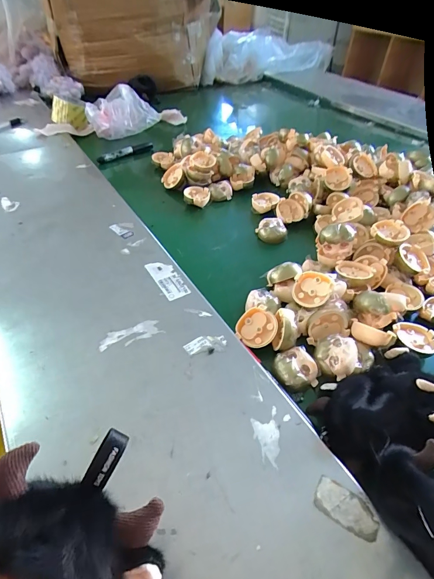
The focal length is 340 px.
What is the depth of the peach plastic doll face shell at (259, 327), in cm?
41.2
